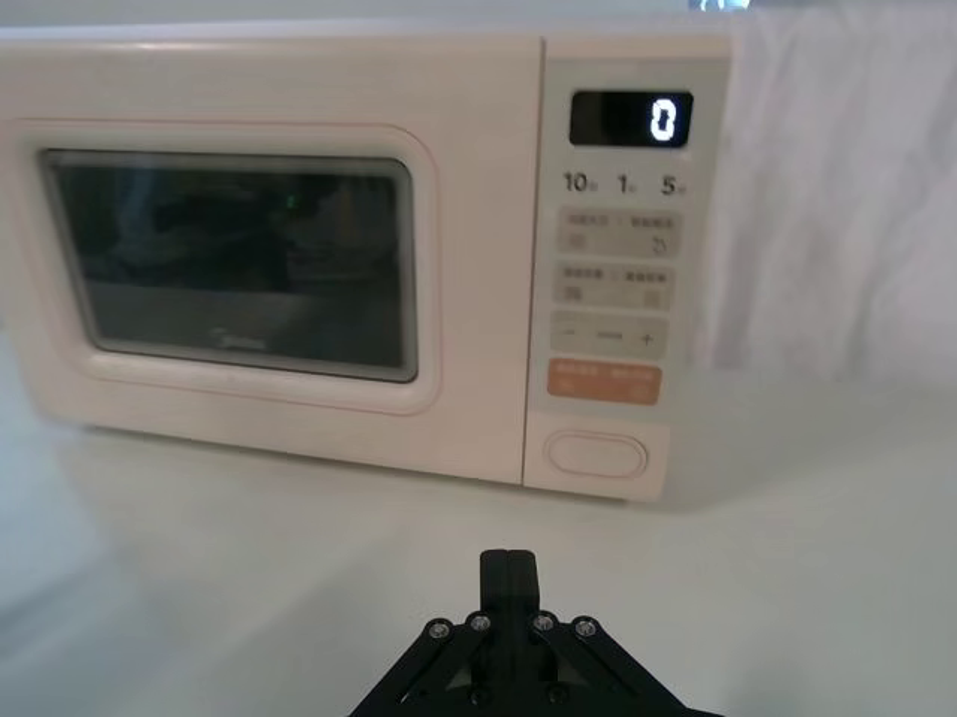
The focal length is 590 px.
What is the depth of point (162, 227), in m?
0.332
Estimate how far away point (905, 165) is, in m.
0.515
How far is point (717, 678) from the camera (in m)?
0.253
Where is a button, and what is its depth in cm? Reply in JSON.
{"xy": [597, 453], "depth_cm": 32.9}
